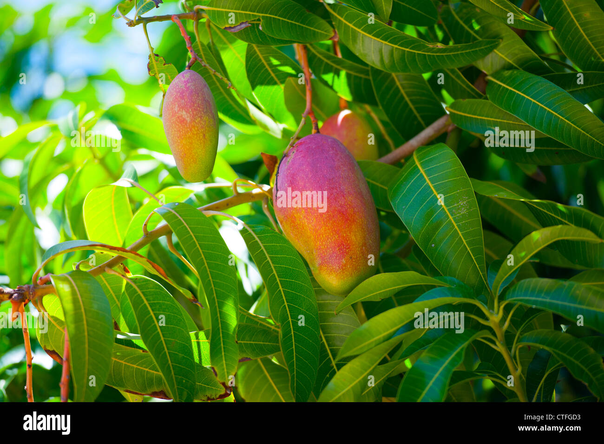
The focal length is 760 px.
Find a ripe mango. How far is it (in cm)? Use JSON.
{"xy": [327, 213], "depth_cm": 58.2}
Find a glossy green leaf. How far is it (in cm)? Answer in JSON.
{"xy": [209, 279], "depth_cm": 56.8}
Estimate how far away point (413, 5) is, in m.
0.650
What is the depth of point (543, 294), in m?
0.506
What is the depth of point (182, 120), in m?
0.580
